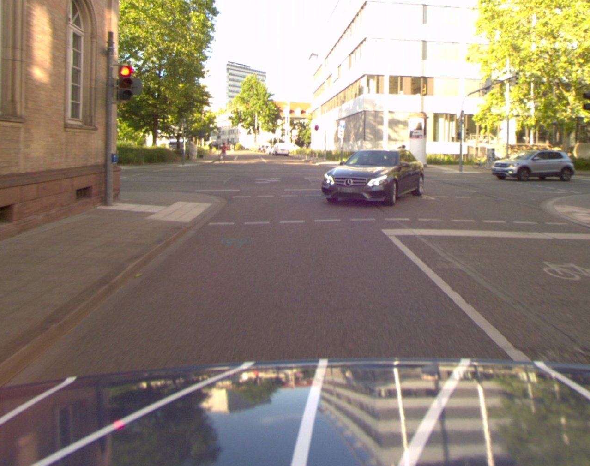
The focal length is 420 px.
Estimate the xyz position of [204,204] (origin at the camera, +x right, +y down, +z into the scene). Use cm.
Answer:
(-247, -87, 1204)

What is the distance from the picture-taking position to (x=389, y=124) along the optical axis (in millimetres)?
41546

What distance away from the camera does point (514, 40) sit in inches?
985

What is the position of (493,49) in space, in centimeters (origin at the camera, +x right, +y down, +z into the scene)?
(1542, -1400, 2942)

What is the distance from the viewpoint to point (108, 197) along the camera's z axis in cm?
986

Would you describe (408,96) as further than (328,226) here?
Yes

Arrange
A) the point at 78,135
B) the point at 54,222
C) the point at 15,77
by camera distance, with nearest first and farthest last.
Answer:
the point at 15,77 < the point at 54,222 < the point at 78,135

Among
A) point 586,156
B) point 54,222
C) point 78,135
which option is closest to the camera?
point 54,222

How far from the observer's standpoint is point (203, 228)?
28.9ft

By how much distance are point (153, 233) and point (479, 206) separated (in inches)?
341

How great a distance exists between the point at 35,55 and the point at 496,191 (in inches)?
574

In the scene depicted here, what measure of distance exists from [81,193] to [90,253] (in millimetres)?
3138

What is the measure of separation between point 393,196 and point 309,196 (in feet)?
11.0

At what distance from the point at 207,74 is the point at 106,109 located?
80.6ft

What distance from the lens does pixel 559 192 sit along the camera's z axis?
50.3 ft

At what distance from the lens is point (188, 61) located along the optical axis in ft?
98.2

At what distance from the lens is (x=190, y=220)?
9.62 metres

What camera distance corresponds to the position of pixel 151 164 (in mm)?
30710

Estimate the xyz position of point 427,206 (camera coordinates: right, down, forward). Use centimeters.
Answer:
(369, -76, 1138)

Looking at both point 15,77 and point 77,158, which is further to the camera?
point 77,158

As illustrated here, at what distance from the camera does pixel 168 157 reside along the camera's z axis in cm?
3236

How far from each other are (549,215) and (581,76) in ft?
83.4
